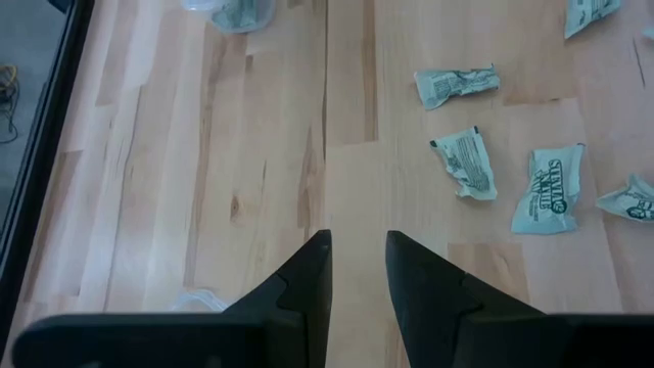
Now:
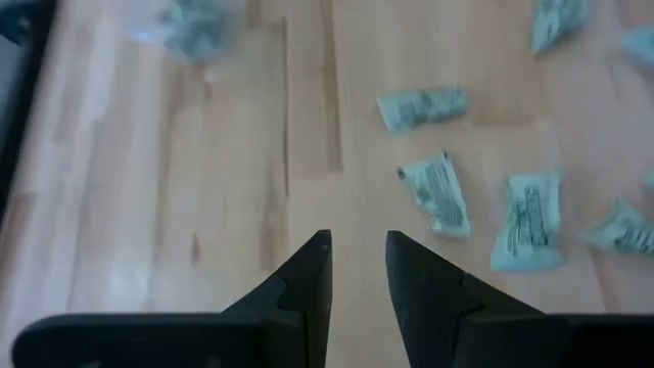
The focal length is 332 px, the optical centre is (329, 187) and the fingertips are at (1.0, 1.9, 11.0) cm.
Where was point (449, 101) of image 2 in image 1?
[482, 79]
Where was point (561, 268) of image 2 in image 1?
[576, 233]
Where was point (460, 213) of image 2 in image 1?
[487, 180]
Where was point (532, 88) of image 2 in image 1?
[562, 71]
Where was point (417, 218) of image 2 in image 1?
[446, 184]
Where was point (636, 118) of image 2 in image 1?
out of view
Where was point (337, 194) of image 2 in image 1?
[371, 161]
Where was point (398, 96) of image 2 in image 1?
[433, 73]
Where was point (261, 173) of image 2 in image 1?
[299, 140]
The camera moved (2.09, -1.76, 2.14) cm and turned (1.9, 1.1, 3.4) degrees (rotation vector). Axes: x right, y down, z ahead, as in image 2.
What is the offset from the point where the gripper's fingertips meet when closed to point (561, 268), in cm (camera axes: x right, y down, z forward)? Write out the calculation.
In image 1: (576, 233)
Lens distortion: small
Corrected for the turn = (576, 233) rotated by (-1.9, -1.1, -3.4) degrees = (570, 229)
Parallax in y = 229 - 268 = -39 px
Pixels from centre = 229 - 187 = 42 px
Depth = (focal length × move down - pixels from centre × move ahead) / parallax = (332 × (-1.76) - 42 × 2.14) / (-39) = (-584.32 - 89.88) / (-39) = -674.2 / (-39) = 17.3 cm
Right of the camera = (x - centre x) × depth / focal length = (561 - 329) × 17.3 / 332 = 12.1 cm
Down from the camera = (y - centre y) × depth / focal length = (268 - 187) × 17.3 / 332 = 4.2 cm
From the fingertips = (right, down, depth) - fingertips = (12.1, 4.2, 17.3) - (1.0, 1.9, 11.0) = (11.1, 2.3, 6.3) cm
Is that point where the fingertips would close? no
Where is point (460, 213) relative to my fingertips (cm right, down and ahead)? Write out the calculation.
In image 1: (487, 180)
Lens distortion: small
Corrected for the turn = (487, 180) rotated by (-1.9, -1.1, -3.4) degrees = (479, 182)
Parallax in y = 182 - 213 = -31 px
Pixels from centre = 182 - 187 = -5 px
Depth = (focal length × move down - pixels from centre × move ahead) / parallax = (332 × (-1.76) - (-5) × 2.14) / (-31) = (-584.32 - (-10.7)) / (-31) = -573.62 / (-31) = 18.5 cm
Right of the camera = (x - centre x) × depth / focal length = (460 - 329) × 18.5 / 332 = 7.3 cm
Down from the camera = (y - centre y) × depth / focal length = (213 - 187) × 18.5 / 332 = 1.4 cm
From the fingertips = (right, down, depth) - fingertips = (7.3, 1.4, 18.5) - (1.0, 1.9, 11.0) = (6.3, -0.5, 7.5) cm
Is that point where the fingertips would close? no
